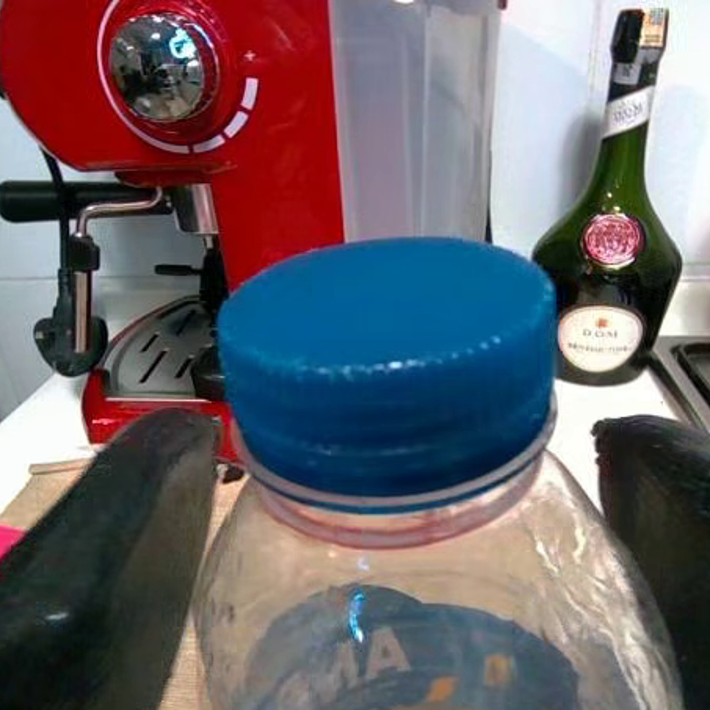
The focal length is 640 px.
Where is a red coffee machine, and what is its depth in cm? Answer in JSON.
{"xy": [293, 126], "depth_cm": 28.8}
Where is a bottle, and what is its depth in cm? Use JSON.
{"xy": [610, 259], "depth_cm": 40.1}
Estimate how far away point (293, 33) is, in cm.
26.8
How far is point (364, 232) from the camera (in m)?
0.31
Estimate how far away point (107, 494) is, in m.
0.07
